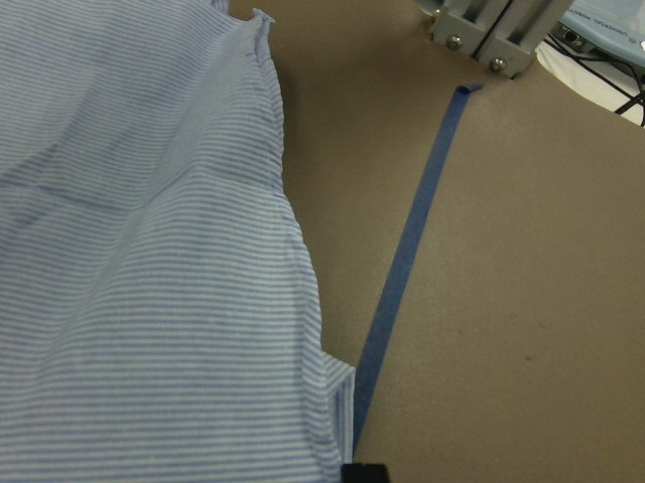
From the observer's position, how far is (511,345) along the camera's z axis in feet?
0.738

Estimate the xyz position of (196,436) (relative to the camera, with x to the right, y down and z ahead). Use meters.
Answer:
(-0.044, 0.068, 0.161)

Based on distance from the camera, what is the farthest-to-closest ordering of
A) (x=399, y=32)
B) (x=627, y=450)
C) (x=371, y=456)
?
(x=399, y=32)
(x=627, y=450)
(x=371, y=456)

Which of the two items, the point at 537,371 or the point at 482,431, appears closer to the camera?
the point at 482,431

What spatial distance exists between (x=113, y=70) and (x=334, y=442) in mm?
205

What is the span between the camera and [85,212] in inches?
7.79

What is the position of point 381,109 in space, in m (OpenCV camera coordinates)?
(0.034, -0.078, 0.276)

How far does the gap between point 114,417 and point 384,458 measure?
0.103m

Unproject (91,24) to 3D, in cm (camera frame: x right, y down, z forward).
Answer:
(-11.8, -11.0, 23.7)

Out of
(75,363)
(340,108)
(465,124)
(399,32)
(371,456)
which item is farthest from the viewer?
(399,32)

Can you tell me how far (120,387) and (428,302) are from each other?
0.138 meters

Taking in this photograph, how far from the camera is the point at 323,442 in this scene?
174 millimetres

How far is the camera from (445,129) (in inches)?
11.11

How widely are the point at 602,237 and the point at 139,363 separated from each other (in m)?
0.258

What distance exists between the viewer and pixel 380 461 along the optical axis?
0.605ft

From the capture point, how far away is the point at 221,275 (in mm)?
186

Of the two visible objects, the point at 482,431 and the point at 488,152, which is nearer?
the point at 482,431

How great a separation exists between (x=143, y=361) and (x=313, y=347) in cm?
6.5

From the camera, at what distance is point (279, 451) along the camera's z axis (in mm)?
171

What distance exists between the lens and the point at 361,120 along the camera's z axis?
0.267 meters

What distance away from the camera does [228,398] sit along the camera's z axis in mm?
170

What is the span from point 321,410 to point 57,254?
12.2 centimetres

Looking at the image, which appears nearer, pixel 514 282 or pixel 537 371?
pixel 537 371
